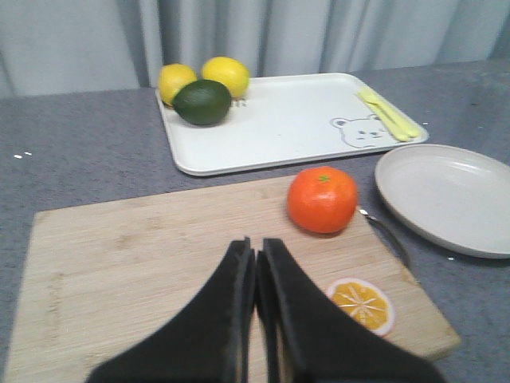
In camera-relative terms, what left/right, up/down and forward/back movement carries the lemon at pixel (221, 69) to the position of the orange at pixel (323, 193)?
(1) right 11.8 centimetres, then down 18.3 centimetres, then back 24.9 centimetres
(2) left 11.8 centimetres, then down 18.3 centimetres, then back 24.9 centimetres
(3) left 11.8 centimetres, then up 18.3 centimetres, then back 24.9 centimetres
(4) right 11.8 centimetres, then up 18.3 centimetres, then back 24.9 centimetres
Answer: 1
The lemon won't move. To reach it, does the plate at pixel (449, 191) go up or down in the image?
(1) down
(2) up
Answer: 2
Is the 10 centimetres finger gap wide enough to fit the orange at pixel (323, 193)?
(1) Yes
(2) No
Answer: 1
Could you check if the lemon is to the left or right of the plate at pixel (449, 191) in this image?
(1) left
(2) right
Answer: 1
